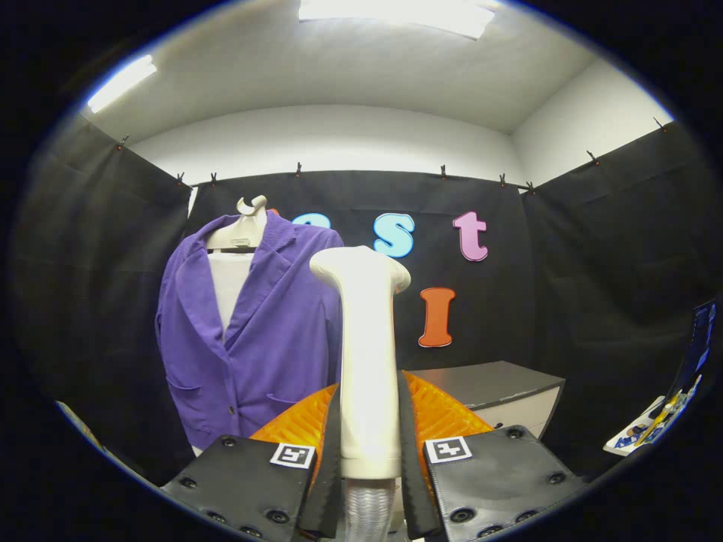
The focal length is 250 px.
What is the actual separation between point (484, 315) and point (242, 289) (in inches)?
42.80

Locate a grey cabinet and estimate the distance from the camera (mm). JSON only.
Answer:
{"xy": [498, 391], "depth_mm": 475}

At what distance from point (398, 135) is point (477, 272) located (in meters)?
1.61

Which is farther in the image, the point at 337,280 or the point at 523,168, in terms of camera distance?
the point at 523,168

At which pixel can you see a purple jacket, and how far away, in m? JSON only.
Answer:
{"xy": [261, 332], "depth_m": 0.429}

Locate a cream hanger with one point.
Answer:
[239,229]

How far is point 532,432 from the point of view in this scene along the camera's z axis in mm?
418

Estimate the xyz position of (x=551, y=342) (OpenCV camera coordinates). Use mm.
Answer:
(996, 419, 957)

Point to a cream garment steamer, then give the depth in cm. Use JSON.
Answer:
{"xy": [367, 353], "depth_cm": 12.1}

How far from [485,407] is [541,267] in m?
1.08

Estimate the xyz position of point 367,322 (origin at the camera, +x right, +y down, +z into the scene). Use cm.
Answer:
(0.3, 3.3, 13.6)

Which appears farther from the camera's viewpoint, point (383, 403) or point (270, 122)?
point (270, 122)

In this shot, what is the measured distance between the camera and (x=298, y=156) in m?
1.78

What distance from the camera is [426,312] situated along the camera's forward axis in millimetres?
1113

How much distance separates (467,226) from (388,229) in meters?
0.42

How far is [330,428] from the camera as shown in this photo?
7.9cm

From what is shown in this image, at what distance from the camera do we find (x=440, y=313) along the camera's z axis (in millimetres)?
1111

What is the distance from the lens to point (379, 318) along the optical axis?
5.52 inches

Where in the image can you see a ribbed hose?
(367, 509)

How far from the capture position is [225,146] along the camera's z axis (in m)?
1.78

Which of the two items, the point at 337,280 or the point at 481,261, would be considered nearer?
the point at 337,280

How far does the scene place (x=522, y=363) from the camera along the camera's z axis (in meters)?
1.02
